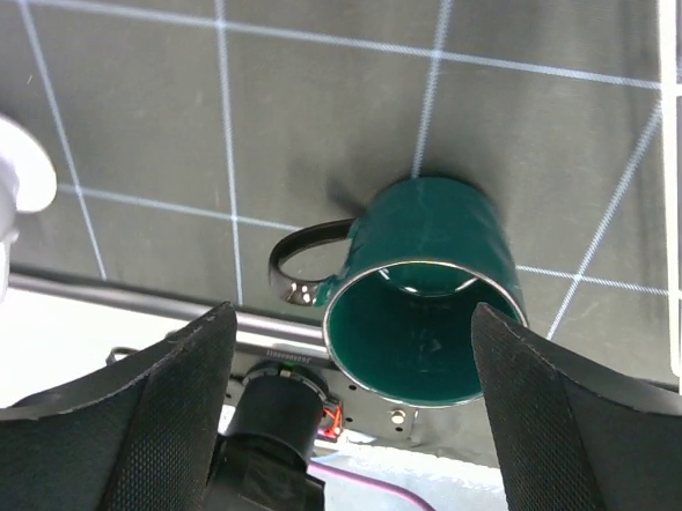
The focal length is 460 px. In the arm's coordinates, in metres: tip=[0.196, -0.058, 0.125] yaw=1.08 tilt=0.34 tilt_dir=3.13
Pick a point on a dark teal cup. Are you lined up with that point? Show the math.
Dark teal cup: at (430, 257)
Where the gripper would land: (372, 242)
Gap right in the image ≈ 0.023 m
Gap up in the image ≈ 0.001 m
Image right, in the arm's axes = (cos(yaw), sin(yaw)) = (cos(1.08), sin(1.08)) = (0.471, 0.882)
Image up, in the arm's axes = (-sin(yaw), cos(yaw)) = (-0.882, 0.471)
Move = gap right × image right + gap up × image up = 0.023 × (0.471, 0.882) + 0.001 × (-0.882, 0.471) = (0.010, 0.021) m
Goal = tip + move = (0.196, -0.058) + (0.010, 0.021) = (0.206, -0.037) m
Distance to move = √(0.010² + 0.021²) = 0.023 m
Lined up (within 0.02 m)? 0.023 ≥ 0.02, so no
